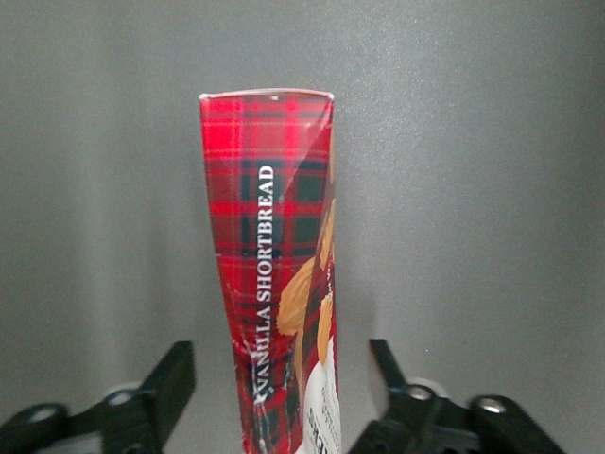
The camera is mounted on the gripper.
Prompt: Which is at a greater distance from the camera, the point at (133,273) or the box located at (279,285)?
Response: point at (133,273)

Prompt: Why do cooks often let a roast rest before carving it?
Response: Resting helps the meat hold on to its juices when it is cut.

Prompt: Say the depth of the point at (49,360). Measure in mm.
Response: 231

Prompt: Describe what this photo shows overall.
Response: A tall, narrow shortbread package with a red tartan pattern stands upright in front of a plain grey background. The dark jaws of a gripper reach in from the lower left and lower right, on either side of it.

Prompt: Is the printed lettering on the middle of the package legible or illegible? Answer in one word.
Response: Legible

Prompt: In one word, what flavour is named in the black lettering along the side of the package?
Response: Vanilla (the lettering is white)

